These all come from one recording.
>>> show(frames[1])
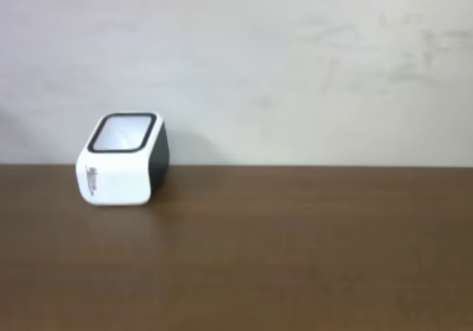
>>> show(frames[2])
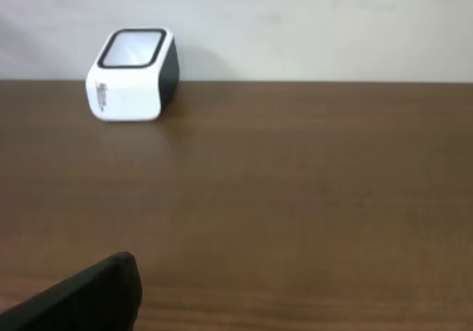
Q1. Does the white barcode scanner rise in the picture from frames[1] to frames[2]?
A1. Yes.

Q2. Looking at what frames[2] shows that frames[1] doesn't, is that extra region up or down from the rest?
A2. Down.

